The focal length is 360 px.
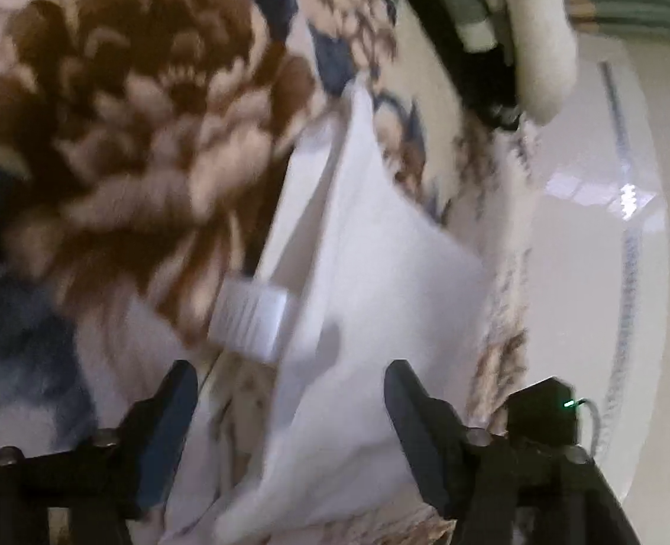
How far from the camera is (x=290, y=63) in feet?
0.494

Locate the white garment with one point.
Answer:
(363,282)

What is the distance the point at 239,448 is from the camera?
0.489 feet

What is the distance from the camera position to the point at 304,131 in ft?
0.540

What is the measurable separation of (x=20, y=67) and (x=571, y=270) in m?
0.926

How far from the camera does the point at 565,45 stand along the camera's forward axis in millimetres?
226

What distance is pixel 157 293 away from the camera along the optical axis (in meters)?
0.112

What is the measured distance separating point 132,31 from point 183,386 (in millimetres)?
117

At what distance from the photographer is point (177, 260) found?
11.7 centimetres

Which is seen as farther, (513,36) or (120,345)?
(513,36)

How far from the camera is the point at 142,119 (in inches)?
3.84

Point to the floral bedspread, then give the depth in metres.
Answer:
[109, 134], 0.089 metres

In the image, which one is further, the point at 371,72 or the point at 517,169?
the point at 517,169

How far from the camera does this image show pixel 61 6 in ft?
0.210

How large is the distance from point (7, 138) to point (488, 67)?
0.395 metres

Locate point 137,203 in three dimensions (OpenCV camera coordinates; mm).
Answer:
(-62, -22, 101)

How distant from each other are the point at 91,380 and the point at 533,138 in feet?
2.935

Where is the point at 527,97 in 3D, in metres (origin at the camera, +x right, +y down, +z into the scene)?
(0.214, -0.183, 0.319)
